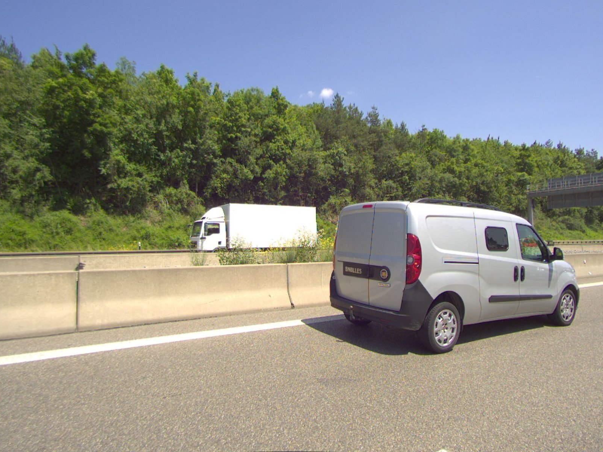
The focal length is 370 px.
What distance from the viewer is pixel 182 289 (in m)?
6.11

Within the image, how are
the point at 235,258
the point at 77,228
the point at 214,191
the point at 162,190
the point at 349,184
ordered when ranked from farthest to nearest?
the point at 349,184, the point at 214,191, the point at 162,190, the point at 77,228, the point at 235,258

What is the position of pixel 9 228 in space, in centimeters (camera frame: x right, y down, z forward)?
(-2015, 13, 2524)

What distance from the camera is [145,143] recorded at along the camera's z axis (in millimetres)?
33063

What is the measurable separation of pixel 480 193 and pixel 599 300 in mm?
56221

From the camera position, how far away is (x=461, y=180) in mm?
55638

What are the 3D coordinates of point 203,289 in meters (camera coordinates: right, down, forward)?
(-1.67, 1.04, 6.29)

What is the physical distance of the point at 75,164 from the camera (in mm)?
32236

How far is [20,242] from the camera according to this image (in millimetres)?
24880

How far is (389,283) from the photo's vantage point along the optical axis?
14.6ft

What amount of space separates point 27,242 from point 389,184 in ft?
131

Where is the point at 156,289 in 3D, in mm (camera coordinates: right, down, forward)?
(-2311, 977, 5875)

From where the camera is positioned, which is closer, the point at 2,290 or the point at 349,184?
the point at 2,290

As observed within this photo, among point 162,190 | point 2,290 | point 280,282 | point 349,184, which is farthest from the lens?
point 349,184

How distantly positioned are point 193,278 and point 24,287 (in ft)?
7.55

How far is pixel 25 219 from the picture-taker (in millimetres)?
27030

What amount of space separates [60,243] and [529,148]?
249 ft

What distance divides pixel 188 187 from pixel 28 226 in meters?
15.8

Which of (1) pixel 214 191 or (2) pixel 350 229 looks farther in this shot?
(1) pixel 214 191

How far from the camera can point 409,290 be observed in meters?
4.40

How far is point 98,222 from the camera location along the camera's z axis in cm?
2922

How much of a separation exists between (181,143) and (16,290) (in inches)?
1267

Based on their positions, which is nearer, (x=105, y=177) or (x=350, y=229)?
(x=350, y=229)
